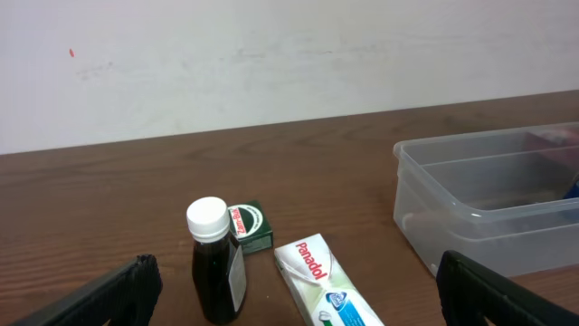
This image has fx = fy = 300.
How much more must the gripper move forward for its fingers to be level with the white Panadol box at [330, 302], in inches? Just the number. 3.6
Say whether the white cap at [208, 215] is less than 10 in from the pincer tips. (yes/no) Yes
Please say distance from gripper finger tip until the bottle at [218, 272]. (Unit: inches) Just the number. 5.7
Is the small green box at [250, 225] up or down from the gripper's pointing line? down
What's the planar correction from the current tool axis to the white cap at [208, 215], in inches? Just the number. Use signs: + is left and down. (2.3, 2.0)
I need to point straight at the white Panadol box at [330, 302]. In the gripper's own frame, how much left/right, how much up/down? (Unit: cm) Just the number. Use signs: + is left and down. (-3.1, 13.0)
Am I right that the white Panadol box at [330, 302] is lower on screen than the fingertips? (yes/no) Yes
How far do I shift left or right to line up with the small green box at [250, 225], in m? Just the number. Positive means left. 0.045
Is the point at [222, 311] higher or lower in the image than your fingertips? Lower
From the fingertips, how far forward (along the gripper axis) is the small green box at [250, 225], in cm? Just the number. 18.8
